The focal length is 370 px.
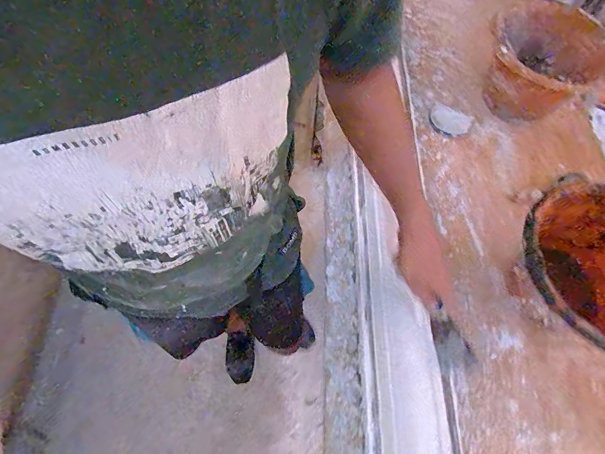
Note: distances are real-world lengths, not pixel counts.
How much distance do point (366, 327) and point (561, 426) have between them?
32.8 cm

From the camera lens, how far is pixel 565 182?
2.334 feet

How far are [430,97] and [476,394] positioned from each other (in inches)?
23.44

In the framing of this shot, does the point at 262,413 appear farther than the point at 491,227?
Yes

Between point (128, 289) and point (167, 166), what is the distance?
0.655ft

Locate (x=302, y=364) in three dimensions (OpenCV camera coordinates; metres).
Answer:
(0.003, 0.521, 1.417)

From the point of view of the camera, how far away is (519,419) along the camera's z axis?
0.552m

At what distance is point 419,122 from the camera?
30.39 inches

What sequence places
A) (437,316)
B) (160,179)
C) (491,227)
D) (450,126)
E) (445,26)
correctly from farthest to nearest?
(445,26) → (450,126) → (491,227) → (437,316) → (160,179)

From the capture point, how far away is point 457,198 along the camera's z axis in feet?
2.321

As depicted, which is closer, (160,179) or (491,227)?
(160,179)

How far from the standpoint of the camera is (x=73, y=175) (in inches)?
9.12

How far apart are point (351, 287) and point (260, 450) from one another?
0.993 meters

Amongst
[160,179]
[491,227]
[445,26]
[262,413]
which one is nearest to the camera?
[160,179]

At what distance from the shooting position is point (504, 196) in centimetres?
70.2

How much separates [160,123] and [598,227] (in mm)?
678

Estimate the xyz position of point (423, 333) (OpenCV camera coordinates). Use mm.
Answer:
(183, 161, 551)

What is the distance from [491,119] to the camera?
0.783 meters

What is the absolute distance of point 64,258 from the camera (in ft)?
1.102

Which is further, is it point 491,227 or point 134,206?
point 491,227

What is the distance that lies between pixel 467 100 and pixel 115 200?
0.808 metres

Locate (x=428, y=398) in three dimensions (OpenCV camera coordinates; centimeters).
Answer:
(17.7, 23.9, 51.5)

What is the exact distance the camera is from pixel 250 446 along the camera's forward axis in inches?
51.37
